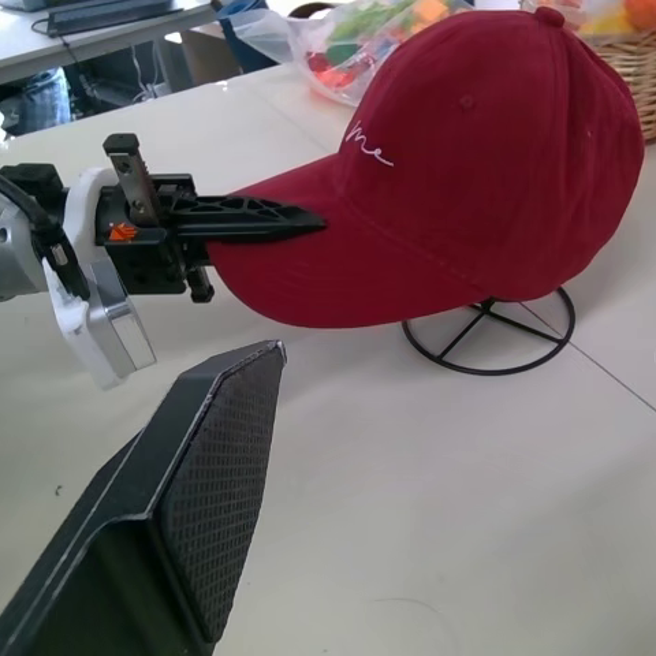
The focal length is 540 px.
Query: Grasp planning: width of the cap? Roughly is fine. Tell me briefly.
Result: The cap: about 14 centimetres.
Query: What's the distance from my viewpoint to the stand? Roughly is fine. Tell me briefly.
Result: Roughly 35 centimetres.
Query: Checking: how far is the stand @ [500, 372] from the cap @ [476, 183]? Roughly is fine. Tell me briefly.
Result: Just about 13 centimetres.
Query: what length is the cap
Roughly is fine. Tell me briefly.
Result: Roughly 22 centimetres.
